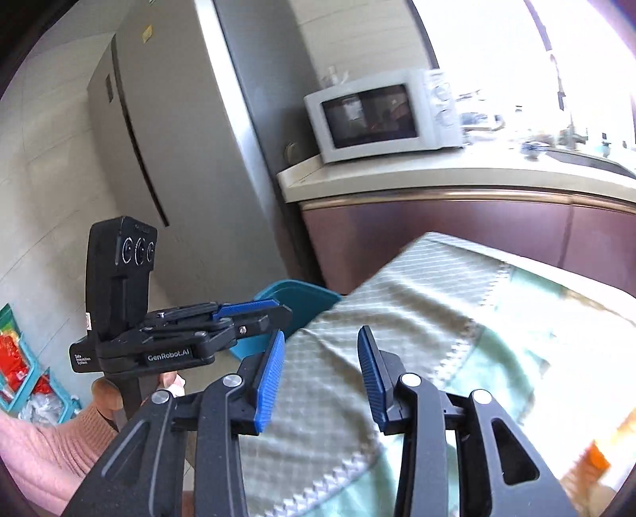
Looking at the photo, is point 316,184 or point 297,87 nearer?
point 316,184

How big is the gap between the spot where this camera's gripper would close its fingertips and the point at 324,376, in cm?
11.9

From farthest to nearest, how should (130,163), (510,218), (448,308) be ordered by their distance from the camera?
(130,163), (510,218), (448,308)

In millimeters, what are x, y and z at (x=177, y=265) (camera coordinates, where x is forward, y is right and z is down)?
(952, -632, -43)

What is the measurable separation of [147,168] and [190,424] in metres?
0.955

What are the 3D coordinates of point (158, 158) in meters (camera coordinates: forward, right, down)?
(0.618, -0.542, -0.392)

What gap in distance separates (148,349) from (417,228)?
22.73 inches

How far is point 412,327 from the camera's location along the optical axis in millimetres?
247

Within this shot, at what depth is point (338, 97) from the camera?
59.7cm

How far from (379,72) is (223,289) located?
3.663 feet

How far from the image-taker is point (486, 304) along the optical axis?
0.774 feet

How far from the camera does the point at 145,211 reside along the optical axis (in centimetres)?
82.6

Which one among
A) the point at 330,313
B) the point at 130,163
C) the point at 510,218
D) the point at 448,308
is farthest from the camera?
the point at 130,163

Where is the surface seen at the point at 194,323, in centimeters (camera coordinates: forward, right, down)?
(14.3, -8.2, 3.2)

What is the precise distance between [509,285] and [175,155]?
85.7cm

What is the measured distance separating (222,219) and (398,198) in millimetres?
493

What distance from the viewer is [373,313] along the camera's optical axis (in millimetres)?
280

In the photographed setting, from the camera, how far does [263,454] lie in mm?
171

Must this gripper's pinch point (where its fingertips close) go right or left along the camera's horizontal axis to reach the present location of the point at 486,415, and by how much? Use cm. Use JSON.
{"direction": "right", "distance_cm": 5.0}

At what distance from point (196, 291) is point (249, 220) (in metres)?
0.575

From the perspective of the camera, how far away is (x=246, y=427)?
63 mm

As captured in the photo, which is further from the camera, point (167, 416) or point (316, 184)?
point (316, 184)

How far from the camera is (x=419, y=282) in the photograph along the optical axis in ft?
0.985

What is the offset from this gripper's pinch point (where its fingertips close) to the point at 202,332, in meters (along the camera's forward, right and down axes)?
(0.012, -0.076, 0.000)

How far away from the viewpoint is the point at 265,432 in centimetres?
18.9

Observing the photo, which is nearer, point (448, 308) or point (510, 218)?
point (448, 308)

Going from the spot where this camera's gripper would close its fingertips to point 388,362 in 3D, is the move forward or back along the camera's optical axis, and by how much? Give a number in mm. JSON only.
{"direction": "back", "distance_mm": 40}
